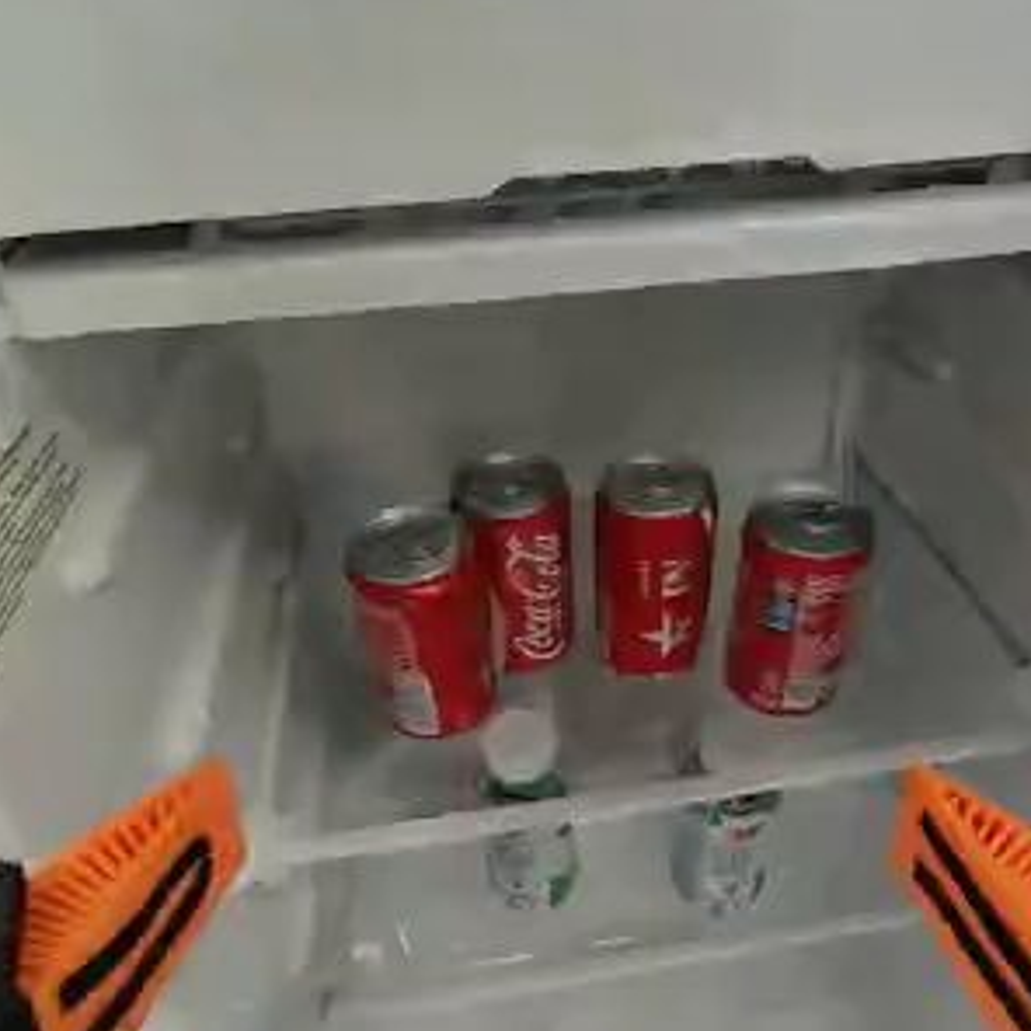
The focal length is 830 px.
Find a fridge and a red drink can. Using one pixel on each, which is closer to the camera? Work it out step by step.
Fridge: at (12, 182), depth ≈ 18.1 cm
Red drink can: at (419, 593), depth ≈ 34.5 cm
Compare the depths: 18.1 < 34.5
Closer: fridge
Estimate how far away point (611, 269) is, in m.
0.227
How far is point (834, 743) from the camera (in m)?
0.456
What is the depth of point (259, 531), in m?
0.442
